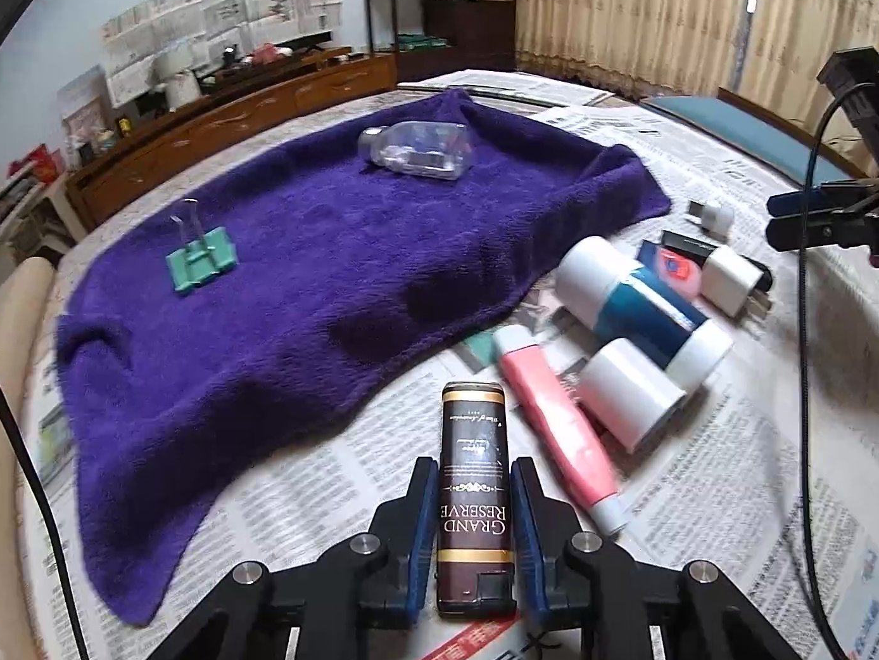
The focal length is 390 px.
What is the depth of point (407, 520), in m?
0.087
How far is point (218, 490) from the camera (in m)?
0.120
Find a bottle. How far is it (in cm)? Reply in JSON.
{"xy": [417, 149], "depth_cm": 23.5}
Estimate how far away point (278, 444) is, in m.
0.131
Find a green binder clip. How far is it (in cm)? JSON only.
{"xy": [209, 255], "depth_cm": 18.6}
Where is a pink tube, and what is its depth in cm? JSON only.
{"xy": [579, 455], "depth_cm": 12.2}
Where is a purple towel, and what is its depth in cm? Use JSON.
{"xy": [364, 266], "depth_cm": 18.9}
